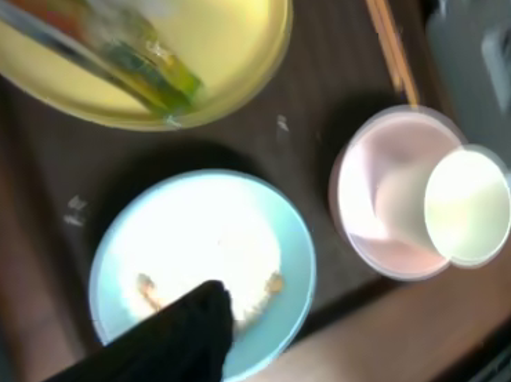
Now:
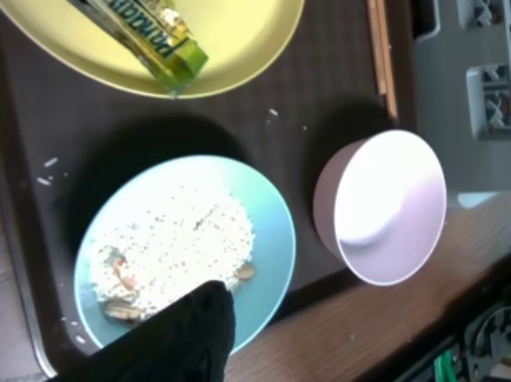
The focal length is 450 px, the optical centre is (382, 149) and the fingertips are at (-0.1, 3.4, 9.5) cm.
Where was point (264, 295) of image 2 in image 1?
[293, 305]
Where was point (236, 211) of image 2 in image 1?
[260, 226]
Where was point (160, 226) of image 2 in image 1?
[183, 248]
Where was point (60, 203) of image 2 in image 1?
[86, 236]
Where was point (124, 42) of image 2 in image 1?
[121, 85]
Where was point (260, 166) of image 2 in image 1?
[275, 179]
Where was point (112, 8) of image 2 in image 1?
[105, 57]
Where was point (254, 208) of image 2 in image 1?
[276, 222]
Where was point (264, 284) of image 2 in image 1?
[292, 294]
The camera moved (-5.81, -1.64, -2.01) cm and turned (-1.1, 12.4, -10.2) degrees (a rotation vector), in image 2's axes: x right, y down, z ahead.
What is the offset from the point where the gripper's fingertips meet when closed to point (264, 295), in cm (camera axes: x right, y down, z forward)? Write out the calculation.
Same point in image 1: (293, 305)
Lens distortion: small
With the camera's turn undone = (293, 305) rotated by (1.1, -12.4, 10.2) degrees = (159, 278)
Disparity in x = 159 - 264 = -105 px
Pixels from centre = 159 - 382 = -223 px
Depth = (focal length * move right - pixels from centre * move ahead) / disparity = (450 * (-5.81) - (-223) * (-2.01)) / (-105) = (-2614.5 - 448.23) / (-105) = -3062.73 / (-105) = 29.2 cm
Right of the camera = (x - centre x) * depth / focal length = (264 - 382) * 29.2 / 450 = -7.7 cm
Down from the camera = (y - centre y) * depth / focal length = (295 - 149) * 29.2 / 450 = 9.5 cm
From the fingertips = (right, down, depth) - fingertips = (-7.7, 9.5, 29.2) - (-0.1, 3.4, 9.5) = (-7.6, 6.1, 19.7) cm
Would the fingertips close on that exact spot? no
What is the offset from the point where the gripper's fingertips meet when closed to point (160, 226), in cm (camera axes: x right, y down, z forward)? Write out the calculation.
Same point in image 1: (183, 248)
Lens distortion: small
With the camera's turn undone = (183, 248) rotated by (1.1, -12.4, 10.2) degrees = (37, 201)
Disparity in x = 37 - 160 = -123 px
Pixels from centre = 37 - 382 = -345 px
Depth = (focal length * move right - pixels from centre * move ahead) / disparity = (450 * (-5.81) - (-345) * (-2.01)) / (-123) = (-2614.5 - 693.45) / (-123) = -3307.95 / (-123) = 26.9 cm
Right of the camera = (x - centre x) * depth / focal length = (160 - 382) * 26.9 / 450 = -13.3 cm
Down from the camera = (y - centre y) * depth / focal length = (226 - 149) * 26.9 / 450 = 4.6 cm
From the fingertips = (right, down, depth) - fingertips = (-13.3, 4.6, 26.9) - (-0.1, 3.4, 9.5) = (-13.2, 1.2, 17.4) cm
Would the fingertips close on that exact spot? no
